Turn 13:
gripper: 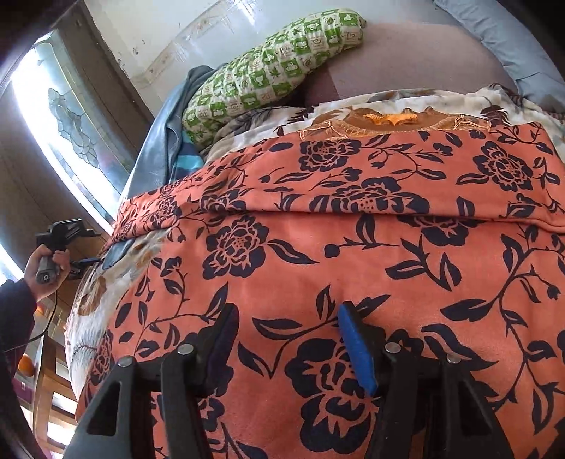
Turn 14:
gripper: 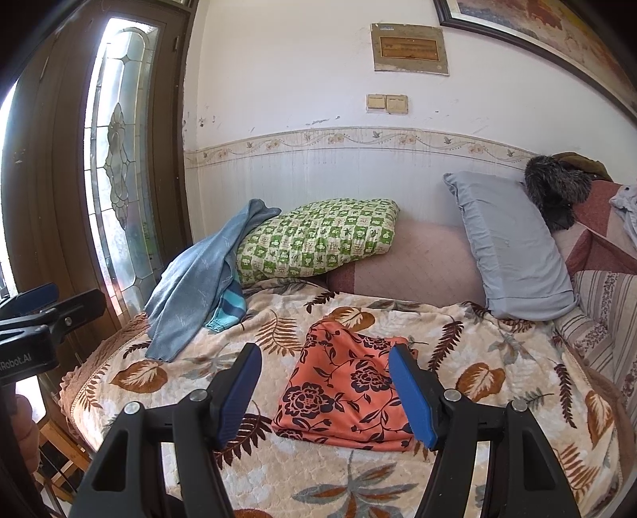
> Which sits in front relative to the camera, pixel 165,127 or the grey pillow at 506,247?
the grey pillow at 506,247
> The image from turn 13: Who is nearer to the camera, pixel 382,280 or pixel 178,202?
pixel 382,280
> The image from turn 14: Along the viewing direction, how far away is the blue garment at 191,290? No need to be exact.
66 cm
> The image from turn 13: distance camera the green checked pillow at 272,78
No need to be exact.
36 cm
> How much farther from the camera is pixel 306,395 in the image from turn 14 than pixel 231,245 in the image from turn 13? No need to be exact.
16 cm
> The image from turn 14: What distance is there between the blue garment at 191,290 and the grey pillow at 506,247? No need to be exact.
96 cm
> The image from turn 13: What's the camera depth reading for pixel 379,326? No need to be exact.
10 cm
